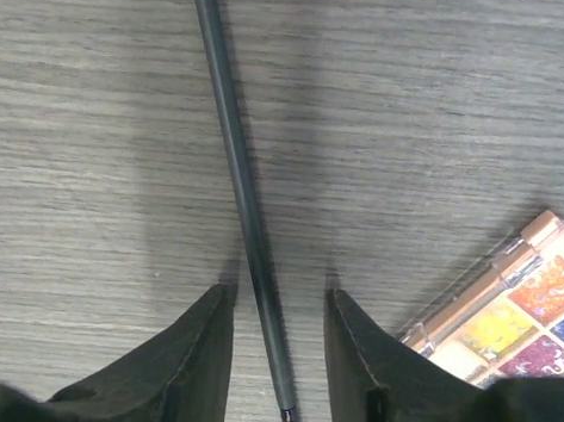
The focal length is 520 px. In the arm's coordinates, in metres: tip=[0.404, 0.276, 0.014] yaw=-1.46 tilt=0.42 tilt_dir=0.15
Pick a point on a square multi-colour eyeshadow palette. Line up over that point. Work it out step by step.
Square multi-colour eyeshadow palette: at (551, 317)
Where the gripper would land: (276, 300)
Error right in the image ≈ 0.079 m
Error up in the image ≈ -0.004 m
Image right, in the arm's axes = (cos(yaw), sin(yaw)) = (cos(-1.46), sin(-1.46)) = (0.111, -0.994)
Image up, in the arm's axes = (-sin(yaw), cos(yaw)) = (0.994, 0.111)
Move = error right × image right + error up × image up = 0.079 × (0.111, -0.994) + (-0.004) × (0.994, 0.111) = (0.005, -0.079) m
Goal = tip + move = (0.404, 0.276) + (0.005, -0.079) = (0.409, 0.197) m
Length of the move = √(0.005² + (-0.079)²) = 0.079 m
Already lined up (within 0.02 m)? 0.079 ≥ 0.02, so no
